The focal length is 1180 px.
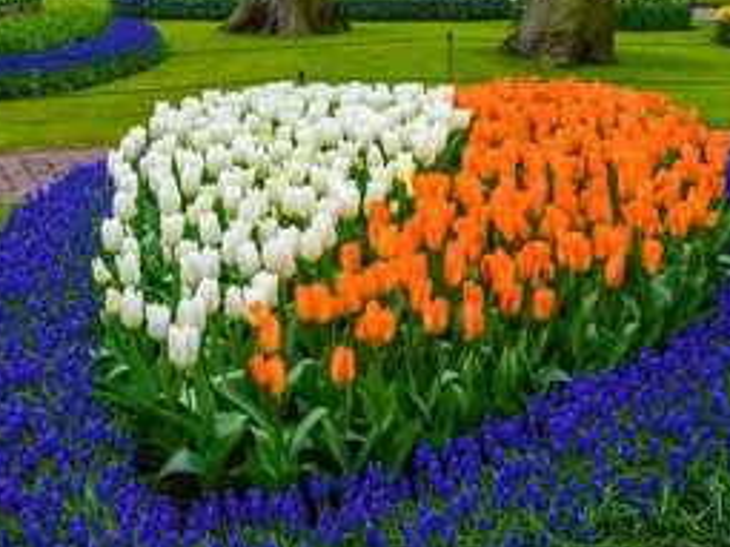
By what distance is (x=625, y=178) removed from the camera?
5227mm

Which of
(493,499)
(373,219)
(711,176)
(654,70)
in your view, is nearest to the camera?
(493,499)

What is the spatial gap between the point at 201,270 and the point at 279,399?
55 centimetres

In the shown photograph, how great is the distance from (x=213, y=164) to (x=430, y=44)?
10886 millimetres

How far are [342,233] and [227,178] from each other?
1.94ft

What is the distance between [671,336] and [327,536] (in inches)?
78.8

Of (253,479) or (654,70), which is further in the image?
(654,70)

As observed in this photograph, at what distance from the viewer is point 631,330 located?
452 centimetres

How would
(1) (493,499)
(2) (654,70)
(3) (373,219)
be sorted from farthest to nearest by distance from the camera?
(2) (654,70), (3) (373,219), (1) (493,499)

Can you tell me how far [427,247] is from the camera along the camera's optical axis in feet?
15.4

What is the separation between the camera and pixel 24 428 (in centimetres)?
383

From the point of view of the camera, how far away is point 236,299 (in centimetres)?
367

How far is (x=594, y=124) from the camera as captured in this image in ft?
21.3

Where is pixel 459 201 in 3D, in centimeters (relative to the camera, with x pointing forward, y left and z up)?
(555, -43, 33)

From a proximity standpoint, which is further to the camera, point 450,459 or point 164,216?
point 164,216

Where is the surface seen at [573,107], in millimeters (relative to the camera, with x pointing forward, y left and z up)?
(6895, -1167, 941)

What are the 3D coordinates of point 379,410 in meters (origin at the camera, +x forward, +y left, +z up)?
(3.76, -0.04, -0.43)

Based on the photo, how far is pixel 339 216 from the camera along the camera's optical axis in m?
4.86

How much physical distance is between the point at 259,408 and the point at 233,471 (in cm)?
22

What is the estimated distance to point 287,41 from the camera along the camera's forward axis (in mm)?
16302

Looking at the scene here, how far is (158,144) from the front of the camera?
5456mm

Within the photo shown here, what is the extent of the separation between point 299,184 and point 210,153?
441 millimetres

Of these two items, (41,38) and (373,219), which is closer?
(373,219)
